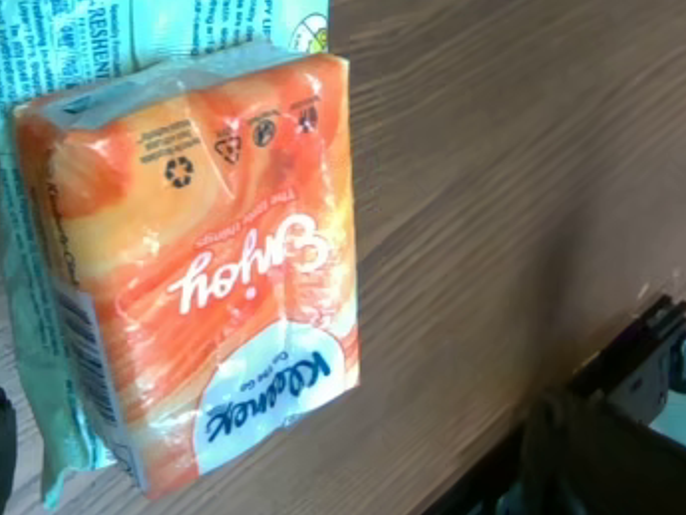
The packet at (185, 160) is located 3.9 cm from the end effector's fingertips.
